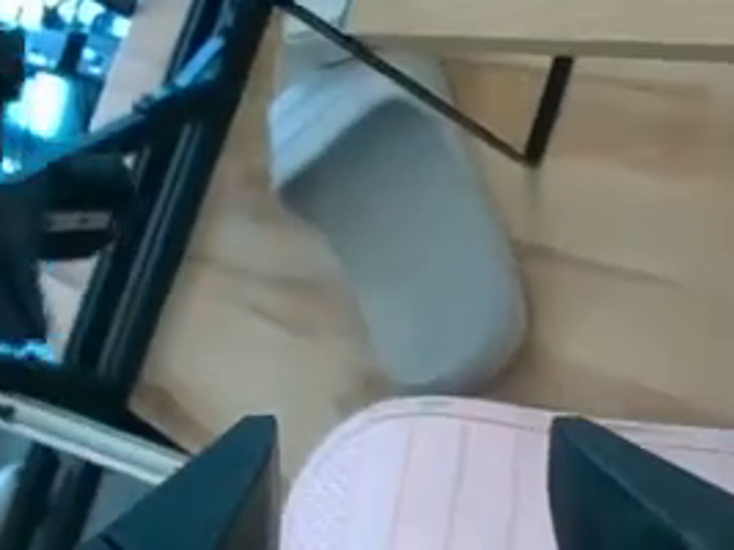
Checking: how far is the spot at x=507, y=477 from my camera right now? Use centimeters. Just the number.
33.8
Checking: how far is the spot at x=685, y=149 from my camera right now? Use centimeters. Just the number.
39.1
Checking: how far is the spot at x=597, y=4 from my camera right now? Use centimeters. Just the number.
26.5
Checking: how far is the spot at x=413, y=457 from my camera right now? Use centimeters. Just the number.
36.2
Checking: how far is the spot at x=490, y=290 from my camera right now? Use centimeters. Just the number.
41.1
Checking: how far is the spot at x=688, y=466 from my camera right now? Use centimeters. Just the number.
31.5
